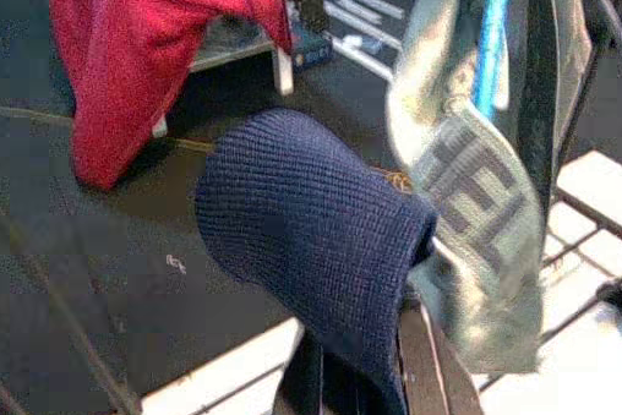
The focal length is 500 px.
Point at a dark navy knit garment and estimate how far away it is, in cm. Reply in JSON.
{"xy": [300, 220], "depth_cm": 7.7}
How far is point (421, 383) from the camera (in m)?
0.073
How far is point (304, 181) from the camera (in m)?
0.079
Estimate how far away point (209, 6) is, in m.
1.197
